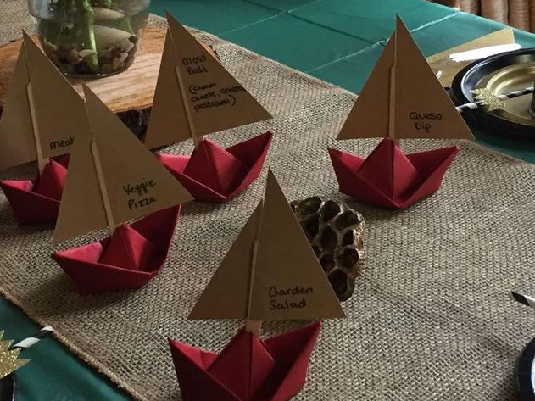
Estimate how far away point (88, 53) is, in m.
1.15
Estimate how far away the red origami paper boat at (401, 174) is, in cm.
95.3
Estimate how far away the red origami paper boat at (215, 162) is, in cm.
97.8
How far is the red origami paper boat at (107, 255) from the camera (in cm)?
82.3
